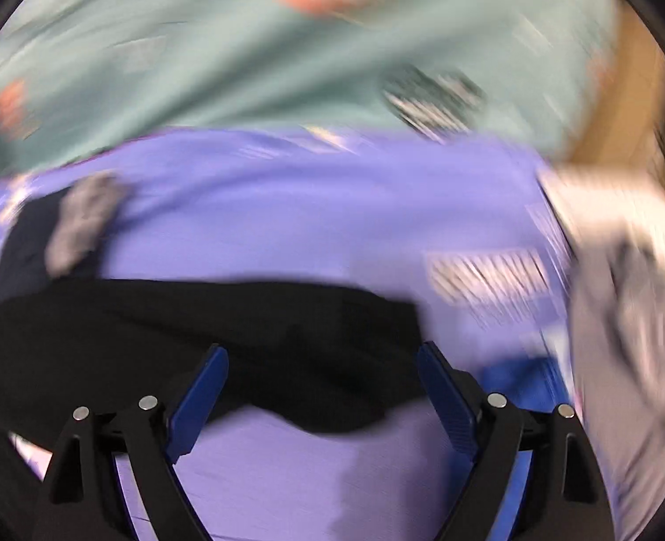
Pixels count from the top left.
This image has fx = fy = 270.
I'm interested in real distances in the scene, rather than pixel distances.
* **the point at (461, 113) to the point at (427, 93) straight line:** 6.3 cm
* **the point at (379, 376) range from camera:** 17.8 cm
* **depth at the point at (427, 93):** 30.8 cm
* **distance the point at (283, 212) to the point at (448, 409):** 19.6 cm
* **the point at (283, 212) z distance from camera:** 22.7 cm
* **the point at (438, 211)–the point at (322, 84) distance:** 20.5 cm
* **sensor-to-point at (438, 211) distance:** 24.9 cm
